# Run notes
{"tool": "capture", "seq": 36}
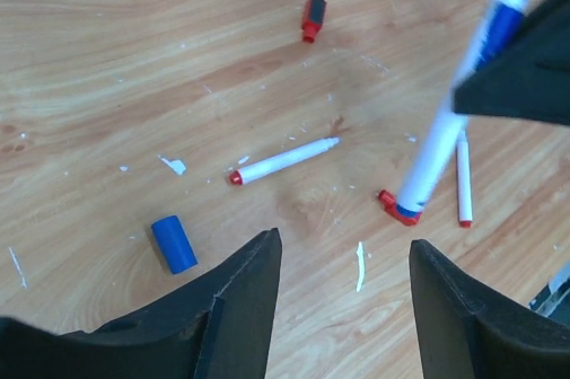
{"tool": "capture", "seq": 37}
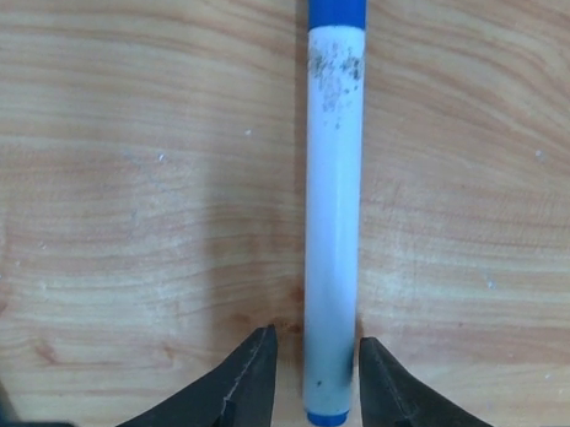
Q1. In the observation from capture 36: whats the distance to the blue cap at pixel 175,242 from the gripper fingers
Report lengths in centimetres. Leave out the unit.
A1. 13.2

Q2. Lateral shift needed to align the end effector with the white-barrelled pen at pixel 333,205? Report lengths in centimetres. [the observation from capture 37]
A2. 0.5 to the right

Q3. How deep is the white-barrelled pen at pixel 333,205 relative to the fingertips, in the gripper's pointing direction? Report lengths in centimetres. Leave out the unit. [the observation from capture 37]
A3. 1.8

